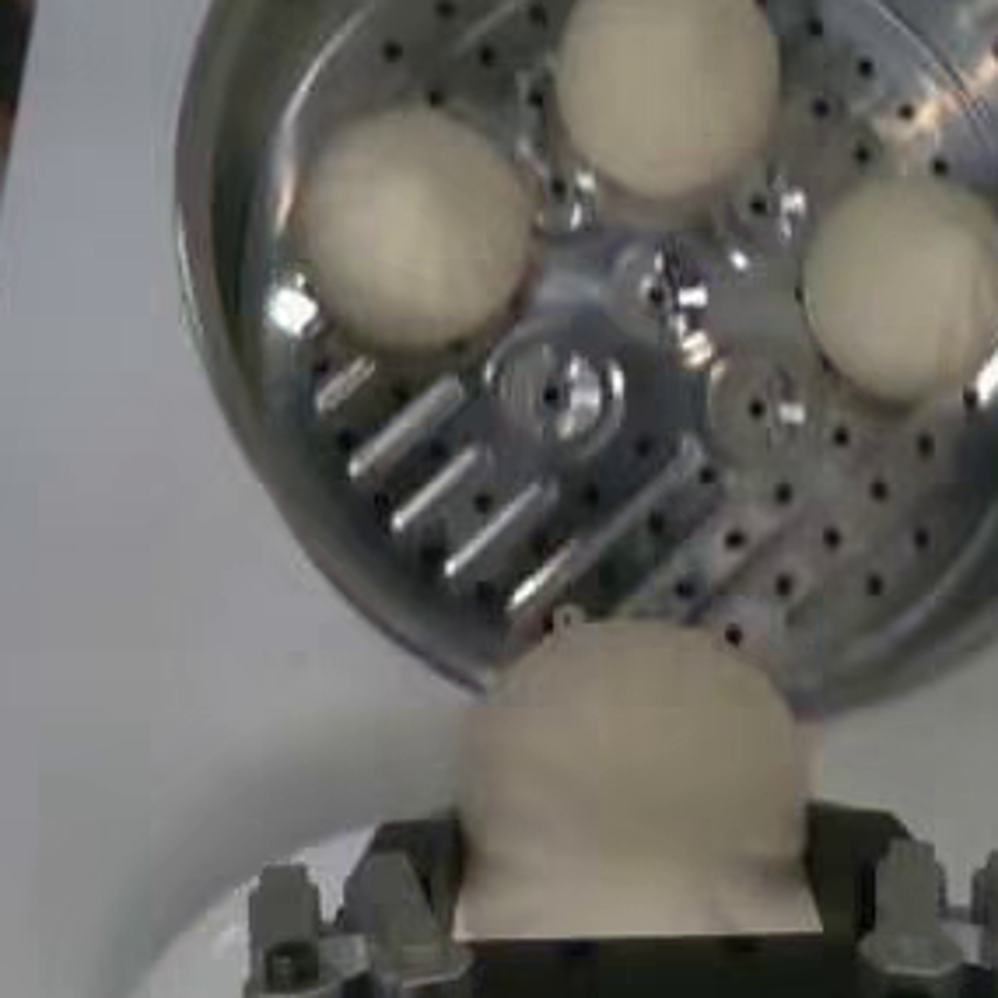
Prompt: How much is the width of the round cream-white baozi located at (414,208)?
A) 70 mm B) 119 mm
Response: A) 70 mm

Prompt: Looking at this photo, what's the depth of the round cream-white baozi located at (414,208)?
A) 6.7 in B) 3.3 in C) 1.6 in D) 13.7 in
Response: D) 13.7 in

